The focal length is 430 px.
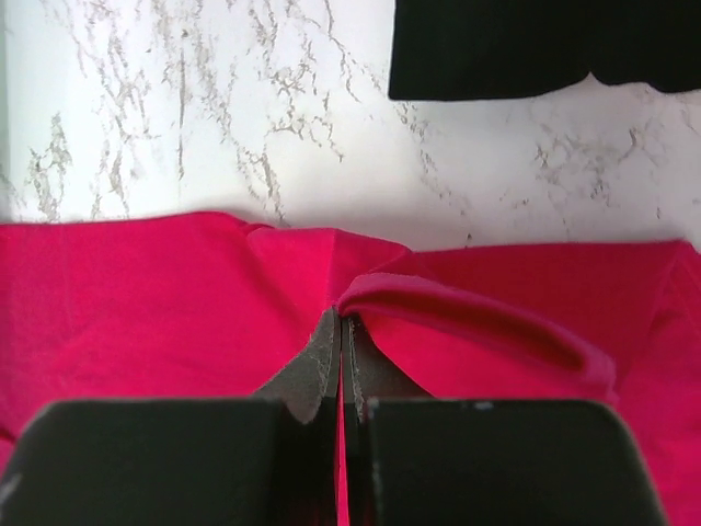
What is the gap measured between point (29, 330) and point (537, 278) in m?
0.450

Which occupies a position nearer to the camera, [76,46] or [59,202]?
[76,46]

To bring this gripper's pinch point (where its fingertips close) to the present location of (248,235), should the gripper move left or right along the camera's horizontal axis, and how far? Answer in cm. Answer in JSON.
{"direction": "left", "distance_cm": 6.2}

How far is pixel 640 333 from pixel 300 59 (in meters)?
0.224

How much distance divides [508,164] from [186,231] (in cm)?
21.4

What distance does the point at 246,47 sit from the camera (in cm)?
26.8

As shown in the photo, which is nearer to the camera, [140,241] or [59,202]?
[140,241]

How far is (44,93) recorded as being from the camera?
370 mm

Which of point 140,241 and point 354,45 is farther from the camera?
point 140,241

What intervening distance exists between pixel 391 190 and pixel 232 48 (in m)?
0.145

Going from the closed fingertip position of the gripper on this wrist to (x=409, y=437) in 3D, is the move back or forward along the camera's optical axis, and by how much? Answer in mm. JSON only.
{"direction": "back", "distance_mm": 116}

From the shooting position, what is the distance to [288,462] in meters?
0.045

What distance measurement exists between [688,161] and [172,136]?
298 millimetres

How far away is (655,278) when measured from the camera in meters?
0.174

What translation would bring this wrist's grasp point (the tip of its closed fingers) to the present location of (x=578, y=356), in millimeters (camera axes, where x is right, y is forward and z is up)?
(91, 15, -15)

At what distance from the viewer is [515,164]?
7.93 inches

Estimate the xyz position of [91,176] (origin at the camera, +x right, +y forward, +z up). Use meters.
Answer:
(-0.211, 0.348, 0.071)

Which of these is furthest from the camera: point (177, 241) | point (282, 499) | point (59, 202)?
point (59, 202)

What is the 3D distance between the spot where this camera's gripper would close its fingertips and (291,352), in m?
0.124

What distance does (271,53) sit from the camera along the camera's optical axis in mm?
260

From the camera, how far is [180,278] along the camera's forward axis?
0.998 ft

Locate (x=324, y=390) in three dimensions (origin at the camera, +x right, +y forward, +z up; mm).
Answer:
(-5, 83, -24)

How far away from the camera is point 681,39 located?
0.141m

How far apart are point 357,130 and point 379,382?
0.590 ft

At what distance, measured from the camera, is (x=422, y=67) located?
0.187 m

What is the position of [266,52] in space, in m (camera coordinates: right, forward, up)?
(-0.050, 0.261, 0.130)

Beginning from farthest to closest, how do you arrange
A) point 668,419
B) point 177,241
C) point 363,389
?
1. point 177,241
2. point 668,419
3. point 363,389
